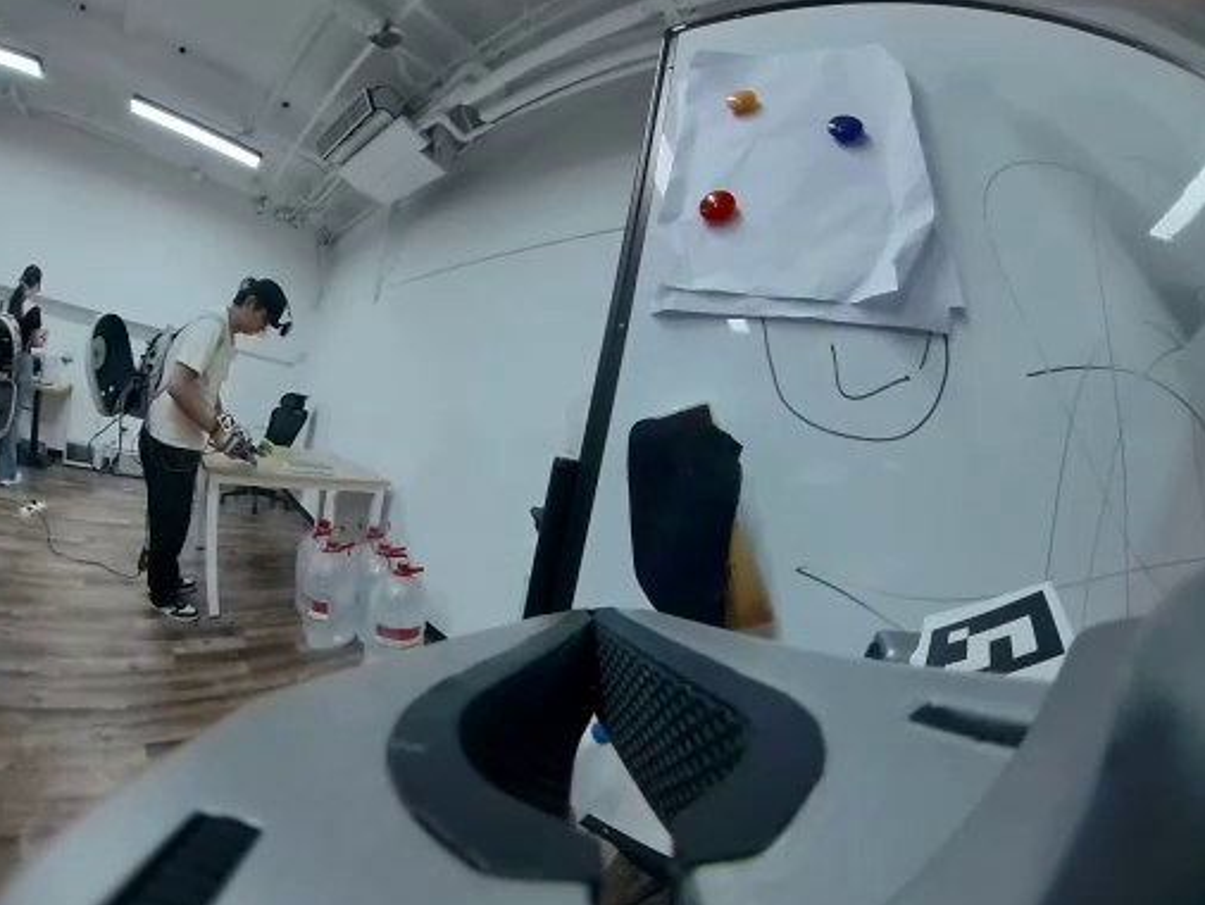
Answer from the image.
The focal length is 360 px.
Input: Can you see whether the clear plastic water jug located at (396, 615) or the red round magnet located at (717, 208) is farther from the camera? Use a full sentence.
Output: Of the clear plastic water jug located at (396, 615) and the red round magnet located at (717, 208), the one sitting further away is the clear plastic water jug.
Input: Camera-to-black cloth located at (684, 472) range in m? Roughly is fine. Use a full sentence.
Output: The estimated depth of the black cloth located at (684, 472) from the camera is 0.20 m.
